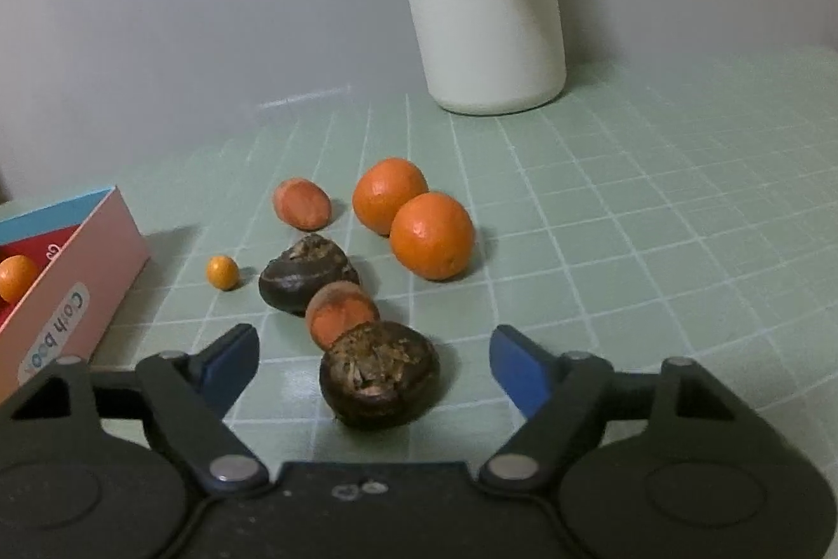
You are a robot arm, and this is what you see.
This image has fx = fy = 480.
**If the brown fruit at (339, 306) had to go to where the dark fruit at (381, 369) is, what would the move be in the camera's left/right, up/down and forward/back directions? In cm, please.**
right: 1.6 centimetres, down: 1.7 centimetres, back: 2.8 centimetres

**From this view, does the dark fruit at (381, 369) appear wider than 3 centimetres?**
yes

